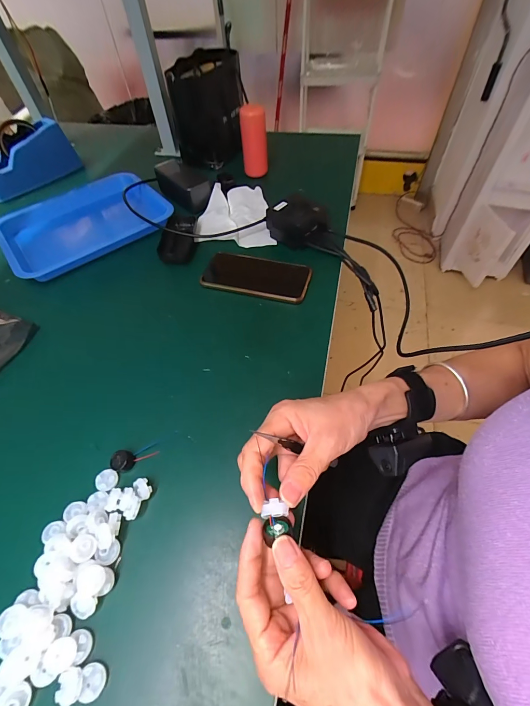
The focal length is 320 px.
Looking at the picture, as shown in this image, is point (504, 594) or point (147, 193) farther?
point (147, 193)

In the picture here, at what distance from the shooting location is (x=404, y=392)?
0.296m

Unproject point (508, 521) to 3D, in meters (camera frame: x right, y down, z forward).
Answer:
(0.152, 0.105, 0.197)

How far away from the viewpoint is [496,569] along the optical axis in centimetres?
19.2

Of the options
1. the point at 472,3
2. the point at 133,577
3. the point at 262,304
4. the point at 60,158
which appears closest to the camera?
the point at 133,577

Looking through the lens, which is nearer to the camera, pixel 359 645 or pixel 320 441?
pixel 359 645

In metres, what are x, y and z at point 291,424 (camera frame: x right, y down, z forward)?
(0.022, 0.058, 0.257)

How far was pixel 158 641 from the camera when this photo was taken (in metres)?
0.258

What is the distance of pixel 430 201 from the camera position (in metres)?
2.052

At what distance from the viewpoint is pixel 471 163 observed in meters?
1.554

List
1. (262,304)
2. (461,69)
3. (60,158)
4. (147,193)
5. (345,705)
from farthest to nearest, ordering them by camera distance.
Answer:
(461,69) > (60,158) > (147,193) > (262,304) > (345,705)

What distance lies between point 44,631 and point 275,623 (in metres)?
0.187

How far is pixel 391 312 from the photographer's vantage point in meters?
1.504

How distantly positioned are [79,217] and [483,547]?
82.5cm

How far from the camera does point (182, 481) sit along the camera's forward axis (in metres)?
0.328

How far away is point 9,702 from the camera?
233 millimetres

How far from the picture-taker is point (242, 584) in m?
0.212

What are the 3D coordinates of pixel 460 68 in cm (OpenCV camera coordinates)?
(105.1, -153.1, 170.7)

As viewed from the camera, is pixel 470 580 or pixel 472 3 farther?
pixel 472 3

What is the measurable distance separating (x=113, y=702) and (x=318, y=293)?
0.466 meters

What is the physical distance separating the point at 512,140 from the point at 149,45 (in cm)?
132.2

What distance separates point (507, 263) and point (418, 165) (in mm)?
1068

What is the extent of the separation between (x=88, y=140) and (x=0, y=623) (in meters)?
1.027
